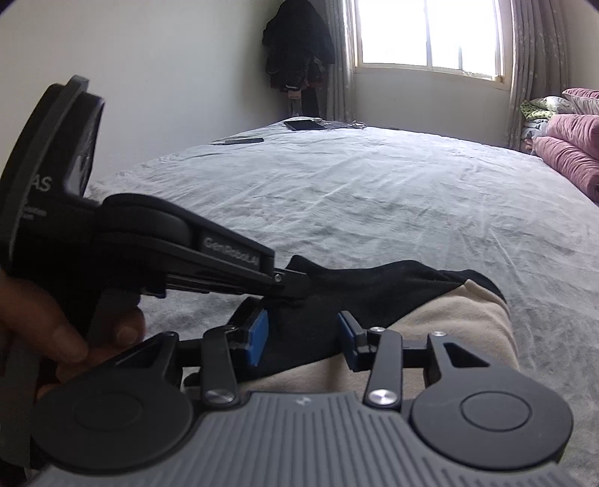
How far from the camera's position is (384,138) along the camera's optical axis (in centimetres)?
109.9

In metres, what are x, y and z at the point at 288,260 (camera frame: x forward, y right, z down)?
(0.305, -0.015, 0.012)

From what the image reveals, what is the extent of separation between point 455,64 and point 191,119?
2317 mm

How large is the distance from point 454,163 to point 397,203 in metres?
0.443

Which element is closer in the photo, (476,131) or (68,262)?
(68,262)

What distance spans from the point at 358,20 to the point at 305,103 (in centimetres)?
105.2

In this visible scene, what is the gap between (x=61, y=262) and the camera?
3.38 inches

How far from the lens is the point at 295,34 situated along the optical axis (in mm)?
1882

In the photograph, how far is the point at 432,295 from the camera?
0.181m

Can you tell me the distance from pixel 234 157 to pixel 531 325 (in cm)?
83.6

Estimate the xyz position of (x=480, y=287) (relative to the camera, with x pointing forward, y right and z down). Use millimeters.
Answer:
(178, 135, 29)

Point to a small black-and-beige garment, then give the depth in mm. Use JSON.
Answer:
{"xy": [431, 311], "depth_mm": 167}

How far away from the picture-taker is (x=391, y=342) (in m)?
0.086

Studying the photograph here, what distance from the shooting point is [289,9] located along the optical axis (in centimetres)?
183.6

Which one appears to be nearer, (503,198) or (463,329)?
(463,329)

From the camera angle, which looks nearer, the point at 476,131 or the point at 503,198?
the point at 503,198

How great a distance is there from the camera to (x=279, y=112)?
8.007ft

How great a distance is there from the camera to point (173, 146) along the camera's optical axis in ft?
5.284
